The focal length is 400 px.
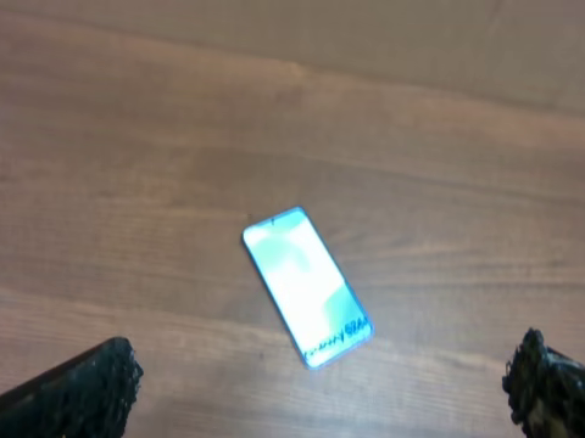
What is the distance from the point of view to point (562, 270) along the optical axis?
1.412 feet

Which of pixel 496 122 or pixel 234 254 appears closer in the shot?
pixel 234 254

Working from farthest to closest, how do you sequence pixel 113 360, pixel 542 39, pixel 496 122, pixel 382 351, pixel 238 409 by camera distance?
pixel 496 122
pixel 542 39
pixel 382 351
pixel 238 409
pixel 113 360

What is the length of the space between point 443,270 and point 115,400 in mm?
393

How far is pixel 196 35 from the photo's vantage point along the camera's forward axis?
54.7 centimetres

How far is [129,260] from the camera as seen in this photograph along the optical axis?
41.6 centimetres

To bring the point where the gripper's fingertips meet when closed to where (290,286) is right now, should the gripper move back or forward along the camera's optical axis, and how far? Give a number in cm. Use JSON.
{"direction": "forward", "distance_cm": 30.6}

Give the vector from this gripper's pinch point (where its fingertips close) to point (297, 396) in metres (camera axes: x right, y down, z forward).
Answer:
(-0.003, 0.129, 0.268)

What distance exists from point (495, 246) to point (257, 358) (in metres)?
0.294

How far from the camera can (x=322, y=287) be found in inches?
15.79

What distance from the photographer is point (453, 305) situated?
0.406m

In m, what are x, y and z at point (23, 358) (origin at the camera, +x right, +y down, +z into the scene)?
(-0.236, 0.123, 0.371)

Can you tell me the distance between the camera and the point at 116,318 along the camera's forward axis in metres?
0.389

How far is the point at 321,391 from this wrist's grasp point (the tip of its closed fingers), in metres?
0.299

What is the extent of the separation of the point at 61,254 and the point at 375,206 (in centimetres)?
33.4

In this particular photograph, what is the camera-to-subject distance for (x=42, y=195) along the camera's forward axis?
0.447 m

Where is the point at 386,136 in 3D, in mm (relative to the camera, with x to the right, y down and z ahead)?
(124, -107, 507)

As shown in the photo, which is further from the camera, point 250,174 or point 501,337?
point 250,174

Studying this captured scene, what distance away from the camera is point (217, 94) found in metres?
0.526

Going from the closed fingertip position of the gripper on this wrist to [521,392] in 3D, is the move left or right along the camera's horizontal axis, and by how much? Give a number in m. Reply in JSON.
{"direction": "right", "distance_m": 0.047}

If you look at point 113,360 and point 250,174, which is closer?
point 113,360

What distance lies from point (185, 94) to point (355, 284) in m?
0.324

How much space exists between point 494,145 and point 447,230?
0.519 ft

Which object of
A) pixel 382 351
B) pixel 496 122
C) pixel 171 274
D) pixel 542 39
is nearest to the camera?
pixel 382 351

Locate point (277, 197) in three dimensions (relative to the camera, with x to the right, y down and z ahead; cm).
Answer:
(-1.6, -2.4, 45.8)

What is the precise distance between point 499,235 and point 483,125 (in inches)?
6.68

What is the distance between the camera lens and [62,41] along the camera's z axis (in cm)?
55.4
